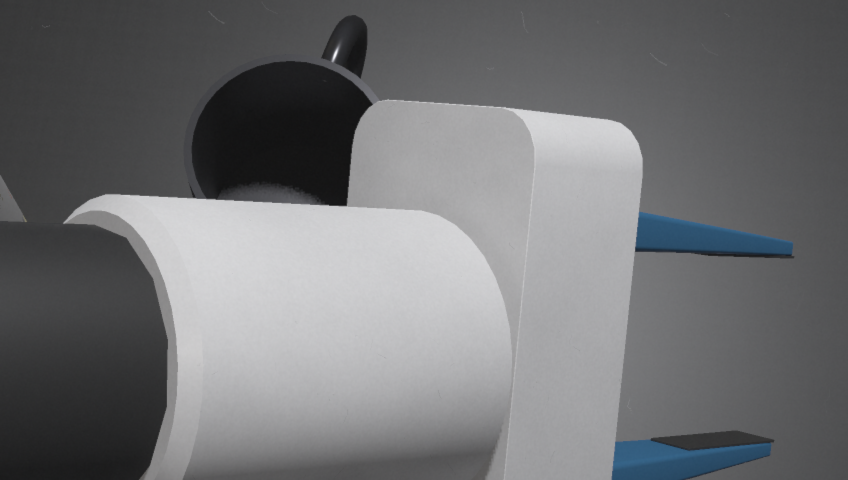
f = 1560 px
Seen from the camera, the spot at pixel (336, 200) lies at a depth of 65.9 cm.
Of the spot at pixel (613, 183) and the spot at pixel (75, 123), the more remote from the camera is the spot at pixel (75, 123).
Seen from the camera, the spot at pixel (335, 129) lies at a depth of 64.4 cm.
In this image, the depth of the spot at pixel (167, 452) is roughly 26.2 cm.
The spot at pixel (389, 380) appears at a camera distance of 28.7 cm.
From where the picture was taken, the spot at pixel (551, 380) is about 31.9 cm away.
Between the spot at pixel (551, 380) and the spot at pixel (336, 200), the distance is 34.9 cm.
